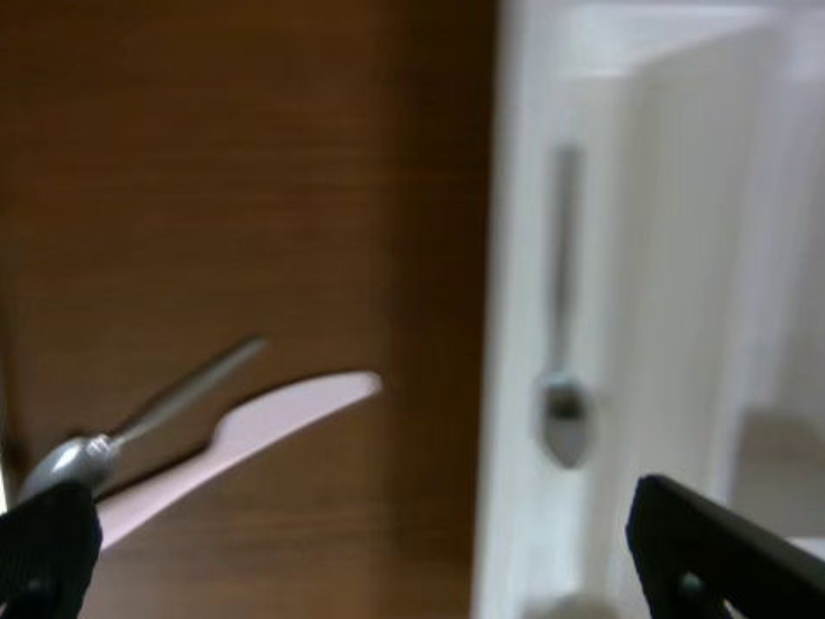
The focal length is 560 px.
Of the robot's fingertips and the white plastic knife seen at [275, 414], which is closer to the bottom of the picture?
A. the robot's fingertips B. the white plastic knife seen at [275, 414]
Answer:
A
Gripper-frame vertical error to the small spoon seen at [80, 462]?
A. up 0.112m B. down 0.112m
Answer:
B
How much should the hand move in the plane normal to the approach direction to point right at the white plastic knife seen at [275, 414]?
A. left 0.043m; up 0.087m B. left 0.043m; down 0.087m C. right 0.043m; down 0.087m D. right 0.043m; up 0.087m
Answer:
B
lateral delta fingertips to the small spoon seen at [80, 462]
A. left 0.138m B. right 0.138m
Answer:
A
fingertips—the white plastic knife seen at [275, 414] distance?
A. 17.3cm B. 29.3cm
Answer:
A
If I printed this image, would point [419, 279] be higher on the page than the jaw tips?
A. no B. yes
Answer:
B
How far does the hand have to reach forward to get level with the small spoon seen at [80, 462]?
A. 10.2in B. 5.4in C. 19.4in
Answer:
B
